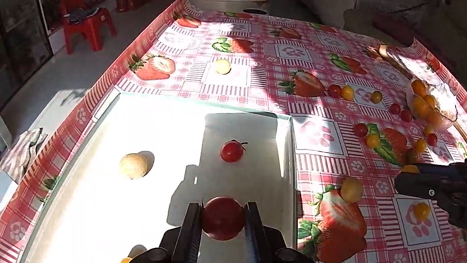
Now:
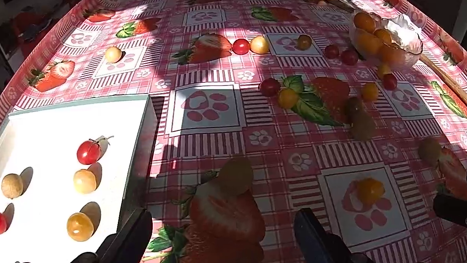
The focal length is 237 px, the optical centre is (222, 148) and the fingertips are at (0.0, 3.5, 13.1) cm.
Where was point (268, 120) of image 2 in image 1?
[360, 154]
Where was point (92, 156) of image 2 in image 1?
[236, 156]
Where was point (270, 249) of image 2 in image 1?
[370, 241]
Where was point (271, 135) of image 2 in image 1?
[364, 165]
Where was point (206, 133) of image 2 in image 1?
[322, 155]
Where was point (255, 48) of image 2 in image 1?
[344, 95]
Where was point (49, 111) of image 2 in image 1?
[179, 103]
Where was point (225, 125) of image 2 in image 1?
[334, 152]
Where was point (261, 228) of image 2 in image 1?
[364, 227]
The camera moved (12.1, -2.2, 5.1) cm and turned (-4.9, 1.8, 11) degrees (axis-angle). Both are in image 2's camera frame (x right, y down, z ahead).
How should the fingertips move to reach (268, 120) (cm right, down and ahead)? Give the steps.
Same point in image 1: (360, 154)
Lens distortion: too large to triangulate
Depth by eye ~ 21.6 cm
Right of the camera = (x - centre x) * depth / focal length = (268 - 222) * 21.6 / 237 = 4.2 cm
Down from the camera = (y - centre y) * depth / focal length = (120 - 148) * 21.6 / 237 = -2.6 cm
From the fingertips = (right, down, depth) - fingertips = (4.2, -2.6, 21.6) - (0.0, 3.5, 13.1) = (4.2, -6.1, 8.5) cm
Between the fingers? no
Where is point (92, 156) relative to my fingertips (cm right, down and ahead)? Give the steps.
Same point in image 1: (236, 156)
Lens distortion: too large to triangulate
Depth by eye ~ 18.5 cm
Right of the camera ~ -11.4 cm
Down from the camera ~ 0.7 cm
From the fingertips = (right, down, depth) - fingertips = (-11.4, 0.7, 18.5) - (0.0, 3.5, 13.1) = (-11.4, -2.8, 5.4) cm
Between the fingers? no
